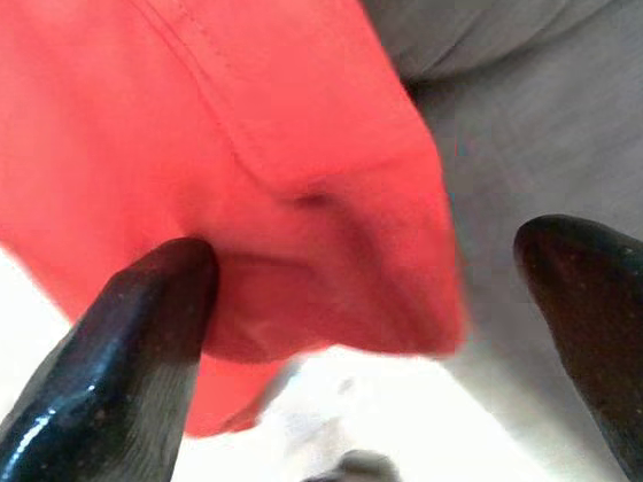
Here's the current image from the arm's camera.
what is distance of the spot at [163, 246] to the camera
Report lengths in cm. I'd estimate 8.6 centimetres.
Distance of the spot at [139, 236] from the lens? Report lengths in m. Depth: 0.107 metres.
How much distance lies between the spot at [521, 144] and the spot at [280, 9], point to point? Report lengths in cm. My estimate is 13.2 centimetres.
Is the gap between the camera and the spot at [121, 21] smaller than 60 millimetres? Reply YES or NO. NO
